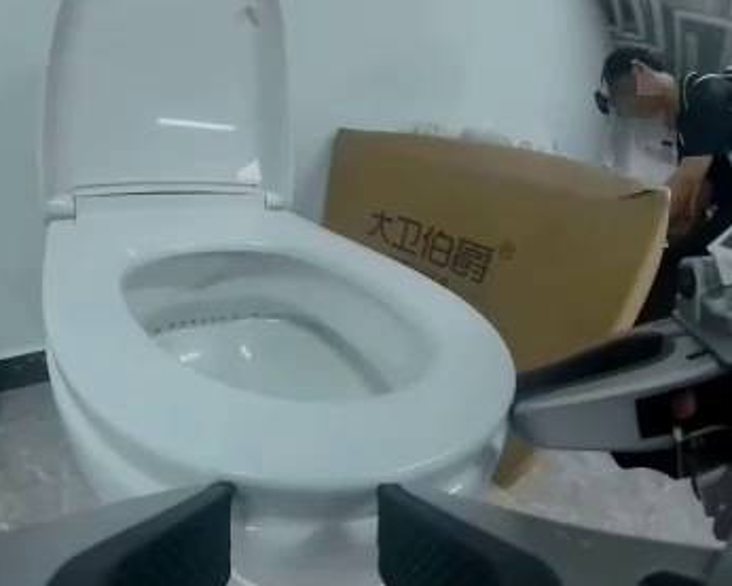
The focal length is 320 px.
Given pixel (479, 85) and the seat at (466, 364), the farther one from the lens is pixel (479, 85).
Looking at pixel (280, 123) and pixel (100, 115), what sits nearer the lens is pixel (100, 115).
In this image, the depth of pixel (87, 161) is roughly 33.4 cm.
